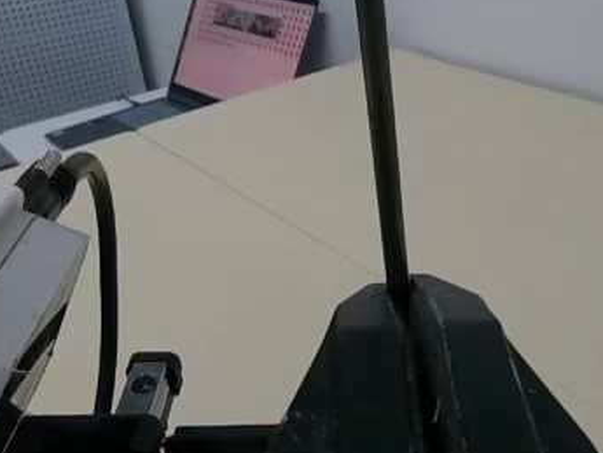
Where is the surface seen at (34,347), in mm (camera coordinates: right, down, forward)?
(-40, 18, 104)

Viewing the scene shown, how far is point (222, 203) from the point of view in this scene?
56.9 cm

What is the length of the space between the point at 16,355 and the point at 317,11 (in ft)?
2.996

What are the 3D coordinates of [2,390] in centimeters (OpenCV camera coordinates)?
(-4.0, 2.2, 9.4)

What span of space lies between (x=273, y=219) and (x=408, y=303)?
44.9 centimetres

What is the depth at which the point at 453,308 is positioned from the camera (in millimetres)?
79

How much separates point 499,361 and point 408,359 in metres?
0.011

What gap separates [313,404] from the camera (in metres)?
0.069

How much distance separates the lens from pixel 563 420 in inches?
2.58

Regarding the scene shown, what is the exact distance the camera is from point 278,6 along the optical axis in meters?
0.990

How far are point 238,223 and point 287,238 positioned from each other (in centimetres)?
5.0

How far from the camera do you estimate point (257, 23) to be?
1017mm

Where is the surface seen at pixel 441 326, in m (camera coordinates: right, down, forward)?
(0.015, 0.011, 0.075)

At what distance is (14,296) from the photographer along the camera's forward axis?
0.104 m

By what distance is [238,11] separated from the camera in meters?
1.040

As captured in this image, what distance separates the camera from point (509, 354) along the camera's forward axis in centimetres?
7.2
